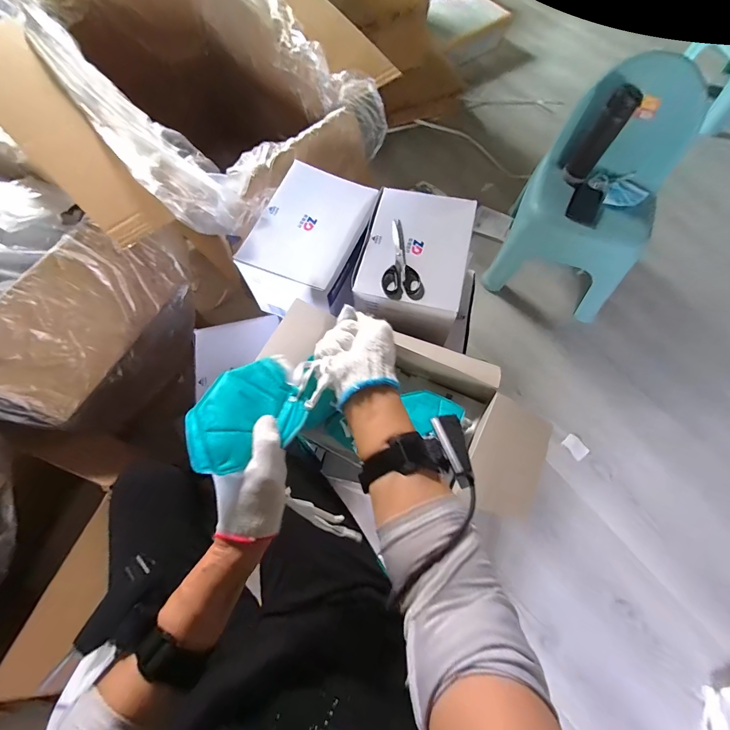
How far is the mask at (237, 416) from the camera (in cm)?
35.9
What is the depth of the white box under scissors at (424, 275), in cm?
71.5
